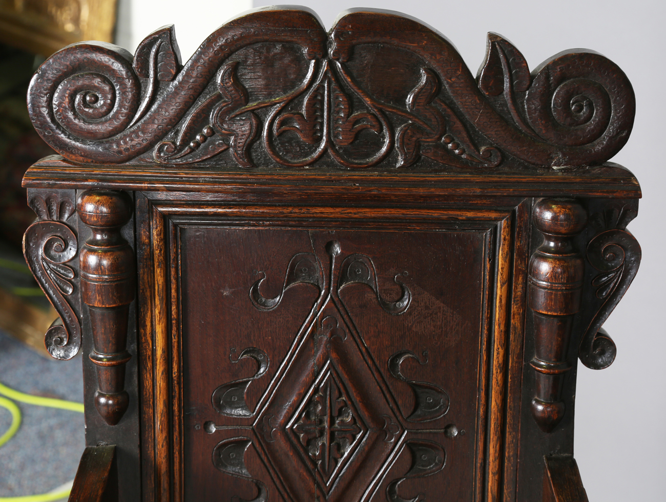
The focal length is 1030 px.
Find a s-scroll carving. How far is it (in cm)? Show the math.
Location: (55, 268)
Opposite edges: (46, 196), (66, 358)
Size in pixels = √((66 - 46)² + (358 - 196)²) = 163 px
Real size ≈ 16.5 cm
Distance = focal length · real size / size in pixels = 1030 · 16.5 / 163 = 104.3 cm
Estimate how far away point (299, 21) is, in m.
0.969
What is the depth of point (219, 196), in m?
1.019
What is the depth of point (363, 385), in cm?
108.2
